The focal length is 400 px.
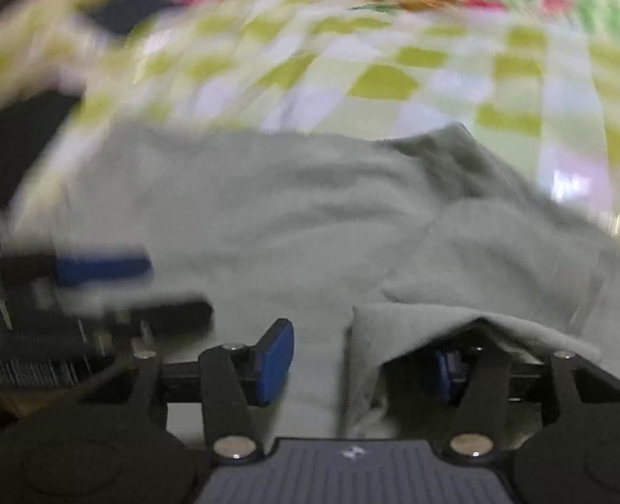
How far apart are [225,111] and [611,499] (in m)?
0.366

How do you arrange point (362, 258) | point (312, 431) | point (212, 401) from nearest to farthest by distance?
point (212, 401) < point (312, 431) < point (362, 258)

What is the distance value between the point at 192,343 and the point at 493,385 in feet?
0.490

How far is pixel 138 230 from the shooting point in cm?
25.9

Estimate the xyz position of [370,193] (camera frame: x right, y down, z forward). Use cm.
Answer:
(3.3, -3.2, 21.6)

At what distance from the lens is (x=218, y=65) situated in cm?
41.6

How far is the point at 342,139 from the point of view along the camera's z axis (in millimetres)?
252

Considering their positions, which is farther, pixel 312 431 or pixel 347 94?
pixel 347 94

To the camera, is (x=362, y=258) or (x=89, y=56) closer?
(x=362, y=258)

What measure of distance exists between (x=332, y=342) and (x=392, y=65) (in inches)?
10.60

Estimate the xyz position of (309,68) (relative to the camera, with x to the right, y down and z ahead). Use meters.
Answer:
(-0.003, -0.172, 0.352)

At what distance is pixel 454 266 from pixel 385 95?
0.633 ft

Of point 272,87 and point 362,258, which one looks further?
point 272,87

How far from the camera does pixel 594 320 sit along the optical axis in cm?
15.6

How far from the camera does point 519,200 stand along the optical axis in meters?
0.202

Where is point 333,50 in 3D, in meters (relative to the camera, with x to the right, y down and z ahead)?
(0.020, -0.201, 0.366)

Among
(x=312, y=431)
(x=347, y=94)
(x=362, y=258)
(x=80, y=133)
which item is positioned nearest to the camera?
(x=312, y=431)

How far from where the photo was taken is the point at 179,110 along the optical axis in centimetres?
36.2

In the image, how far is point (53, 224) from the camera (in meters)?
0.287

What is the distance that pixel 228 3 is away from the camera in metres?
0.545

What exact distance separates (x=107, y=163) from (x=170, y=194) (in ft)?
0.279

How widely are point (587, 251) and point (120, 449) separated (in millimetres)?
216

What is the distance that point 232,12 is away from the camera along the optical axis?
20.43 inches
